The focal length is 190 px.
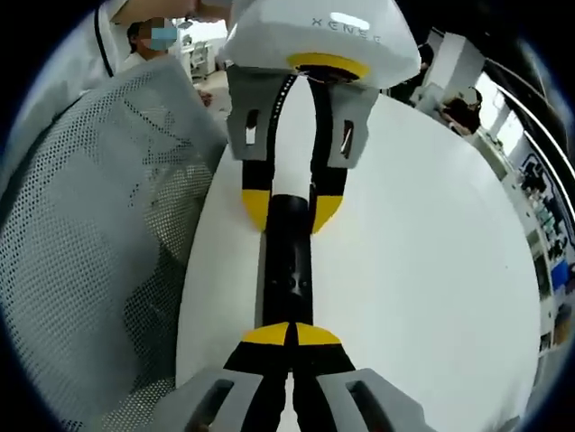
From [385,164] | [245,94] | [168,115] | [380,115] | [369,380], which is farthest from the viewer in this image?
[380,115]

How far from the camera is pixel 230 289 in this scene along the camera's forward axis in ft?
0.472

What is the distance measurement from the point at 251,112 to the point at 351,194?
156 millimetres

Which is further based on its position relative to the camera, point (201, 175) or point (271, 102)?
point (201, 175)

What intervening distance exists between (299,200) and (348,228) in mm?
60

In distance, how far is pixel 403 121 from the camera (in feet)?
1.398

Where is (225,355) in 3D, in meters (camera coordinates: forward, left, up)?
(0.112, 0.049, -0.106)

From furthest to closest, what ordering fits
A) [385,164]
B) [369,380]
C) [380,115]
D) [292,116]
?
[380,115]
[292,116]
[385,164]
[369,380]

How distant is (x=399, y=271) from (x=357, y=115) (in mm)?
158

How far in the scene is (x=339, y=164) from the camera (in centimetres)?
13.2

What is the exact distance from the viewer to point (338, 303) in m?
0.148

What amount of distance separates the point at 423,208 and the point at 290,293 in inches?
9.17

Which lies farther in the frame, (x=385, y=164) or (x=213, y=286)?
(x=385, y=164)

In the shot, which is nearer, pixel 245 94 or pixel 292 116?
pixel 245 94

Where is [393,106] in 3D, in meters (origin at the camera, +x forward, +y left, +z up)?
(0.500, -0.356, 0.382)

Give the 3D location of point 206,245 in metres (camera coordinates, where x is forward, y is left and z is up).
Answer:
(0.163, 0.075, -0.026)

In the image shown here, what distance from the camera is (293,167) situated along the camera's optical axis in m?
0.233

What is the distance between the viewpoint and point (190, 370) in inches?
3.87

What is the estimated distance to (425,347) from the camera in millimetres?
124

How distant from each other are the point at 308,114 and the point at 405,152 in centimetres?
20.6

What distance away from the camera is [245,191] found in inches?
5.71

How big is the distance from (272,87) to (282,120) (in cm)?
22.3

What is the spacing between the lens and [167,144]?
171 mm
